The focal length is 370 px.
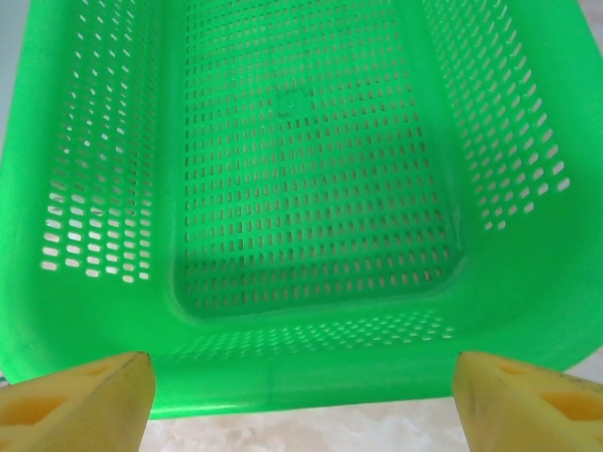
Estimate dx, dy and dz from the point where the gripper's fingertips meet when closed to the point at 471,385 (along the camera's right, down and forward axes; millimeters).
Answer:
(39, 1, -9)

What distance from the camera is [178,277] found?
0.24m

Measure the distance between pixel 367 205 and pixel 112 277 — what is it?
156mm

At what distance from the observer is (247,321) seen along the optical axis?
8.92 inches

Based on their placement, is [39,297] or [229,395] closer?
[229,395]

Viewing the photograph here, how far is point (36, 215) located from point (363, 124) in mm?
194

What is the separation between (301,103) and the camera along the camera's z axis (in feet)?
0.87

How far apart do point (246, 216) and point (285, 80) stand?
10.7 centimetres

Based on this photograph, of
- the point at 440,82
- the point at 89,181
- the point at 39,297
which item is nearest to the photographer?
the point at 39,297

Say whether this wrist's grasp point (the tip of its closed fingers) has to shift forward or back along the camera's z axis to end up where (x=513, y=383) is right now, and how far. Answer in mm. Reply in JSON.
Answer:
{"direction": "back", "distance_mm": 21}

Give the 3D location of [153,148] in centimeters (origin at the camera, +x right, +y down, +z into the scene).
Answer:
(-10.5, -5.8, 26.0)

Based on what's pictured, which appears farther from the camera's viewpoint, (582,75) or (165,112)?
(165,112)

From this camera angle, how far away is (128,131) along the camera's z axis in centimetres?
24.1

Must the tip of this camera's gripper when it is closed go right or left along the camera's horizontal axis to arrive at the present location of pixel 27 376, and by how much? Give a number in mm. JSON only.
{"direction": "left", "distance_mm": 111}

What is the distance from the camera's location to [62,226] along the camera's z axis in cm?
18.5

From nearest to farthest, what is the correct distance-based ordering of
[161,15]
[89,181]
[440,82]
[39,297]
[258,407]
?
[258,407] → [39,297] → [89,181] → [440,82] → [161,15]

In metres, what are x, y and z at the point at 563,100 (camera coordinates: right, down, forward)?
(0.101, -0.050, 0.141)

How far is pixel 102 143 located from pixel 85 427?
7.60 inches

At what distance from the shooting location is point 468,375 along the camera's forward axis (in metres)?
0.09

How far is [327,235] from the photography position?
233mm

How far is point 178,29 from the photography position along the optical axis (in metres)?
0.31

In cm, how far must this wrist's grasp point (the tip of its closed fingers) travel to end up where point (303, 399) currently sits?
4.4

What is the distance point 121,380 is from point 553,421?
0.08 metres

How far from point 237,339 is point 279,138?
13.8cm

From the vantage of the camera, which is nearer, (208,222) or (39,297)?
(39,297)

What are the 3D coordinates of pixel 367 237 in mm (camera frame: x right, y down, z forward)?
(41, 5, 228)

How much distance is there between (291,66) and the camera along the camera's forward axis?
0.903 feet
